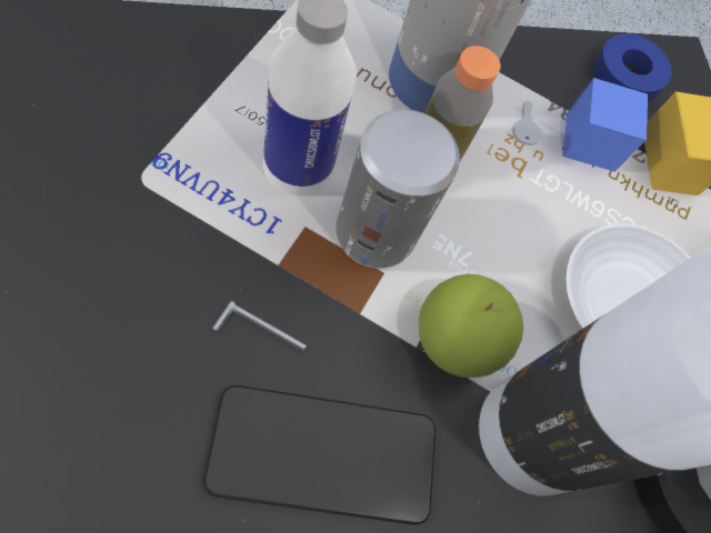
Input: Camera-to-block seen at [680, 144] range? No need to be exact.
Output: 0.55 meters
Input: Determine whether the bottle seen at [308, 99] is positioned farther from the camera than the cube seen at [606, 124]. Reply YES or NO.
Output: NO
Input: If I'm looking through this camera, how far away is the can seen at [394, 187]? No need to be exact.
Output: 0.40 meters
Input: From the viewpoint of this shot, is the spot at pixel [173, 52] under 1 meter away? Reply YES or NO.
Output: YES
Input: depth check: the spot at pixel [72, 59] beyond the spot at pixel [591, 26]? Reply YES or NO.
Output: NO
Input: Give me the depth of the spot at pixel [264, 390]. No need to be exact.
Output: 0.45 meters
